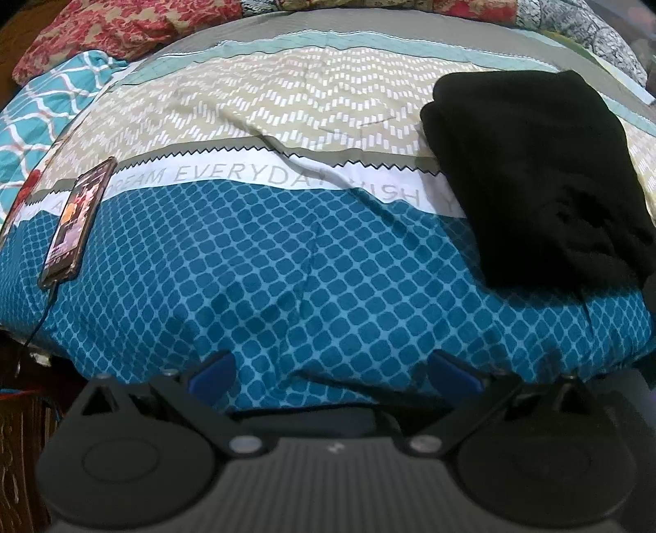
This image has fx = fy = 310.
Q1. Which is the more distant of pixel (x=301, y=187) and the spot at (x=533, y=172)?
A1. Pixel (x=301, y=187) sits farther back.

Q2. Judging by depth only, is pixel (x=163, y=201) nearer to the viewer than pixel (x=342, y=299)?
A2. No

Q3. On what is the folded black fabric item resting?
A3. The folded black fabric item is resting on the bed.

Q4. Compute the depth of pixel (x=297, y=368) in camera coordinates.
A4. Pixel (x=297, y=368) sits about 16.1 cm away.

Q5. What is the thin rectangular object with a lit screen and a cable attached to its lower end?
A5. A mobile phone

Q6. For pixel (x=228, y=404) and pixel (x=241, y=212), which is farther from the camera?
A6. That's pixel (x=241, y=212).

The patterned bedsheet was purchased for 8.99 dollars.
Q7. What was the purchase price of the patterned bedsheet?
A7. The patterned bedsheet was purchased for 8.99 dollars.

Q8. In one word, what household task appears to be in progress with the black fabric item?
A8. Folding

